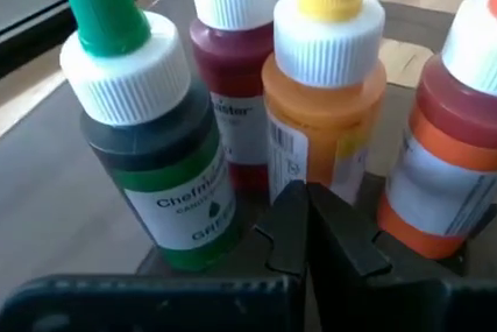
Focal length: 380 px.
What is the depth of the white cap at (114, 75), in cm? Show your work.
Real size ≈ 2.6 cm
Endpoints: (74, 88), (184, 55)
Size in the image = √((184 - 74)² + (88 - 55)²) = 115 px
Distance = focal length × real size / size in the image = 380 × 2.6 / 115 = 8.6 cm
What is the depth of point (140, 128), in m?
0.089
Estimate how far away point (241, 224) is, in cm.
15.1
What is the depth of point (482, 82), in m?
0.087
